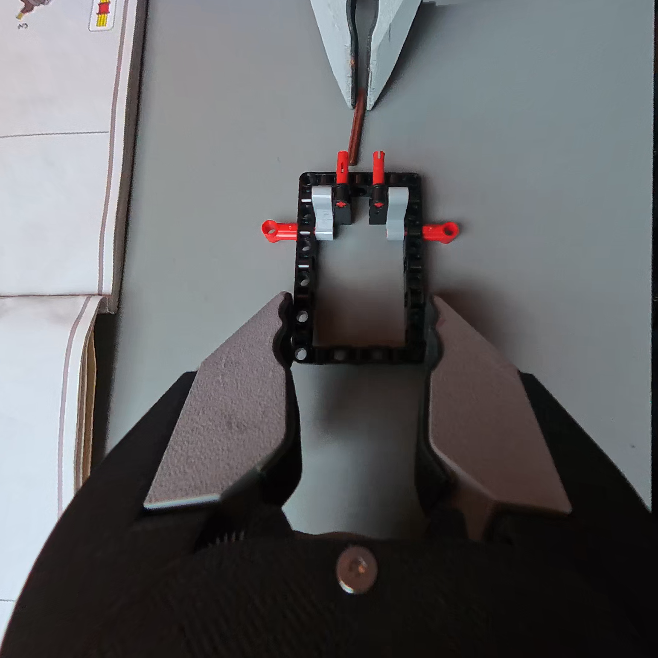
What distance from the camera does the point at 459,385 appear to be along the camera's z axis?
0.084 metres

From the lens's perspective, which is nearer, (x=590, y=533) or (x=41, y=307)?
(x=590, y=533)

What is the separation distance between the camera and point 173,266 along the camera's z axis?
0.569 feet

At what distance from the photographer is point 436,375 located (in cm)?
8.8

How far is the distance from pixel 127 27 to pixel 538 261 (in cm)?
24.5

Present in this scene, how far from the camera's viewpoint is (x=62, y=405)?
0.154 m

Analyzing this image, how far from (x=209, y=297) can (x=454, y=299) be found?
0.114 m

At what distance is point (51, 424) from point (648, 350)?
256 millimetres

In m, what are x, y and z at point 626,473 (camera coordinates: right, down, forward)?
(0.121, 0.058, 0.128)

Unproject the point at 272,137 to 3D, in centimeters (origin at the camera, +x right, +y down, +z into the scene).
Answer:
(-2.7, -9.7, 17.7)

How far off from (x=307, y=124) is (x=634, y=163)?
158 millimetres

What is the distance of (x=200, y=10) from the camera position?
0.197m

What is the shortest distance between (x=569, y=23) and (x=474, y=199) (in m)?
0.109

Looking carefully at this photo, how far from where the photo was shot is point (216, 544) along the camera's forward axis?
0.065 m

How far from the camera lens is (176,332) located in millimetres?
167

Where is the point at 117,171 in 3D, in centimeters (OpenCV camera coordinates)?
(-10.3, -7.8, 18.1)

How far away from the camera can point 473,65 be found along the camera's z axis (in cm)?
16.8

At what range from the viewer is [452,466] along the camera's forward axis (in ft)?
0.217

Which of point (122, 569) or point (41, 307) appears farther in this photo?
point (41, 307)

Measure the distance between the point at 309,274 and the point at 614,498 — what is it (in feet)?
0.406
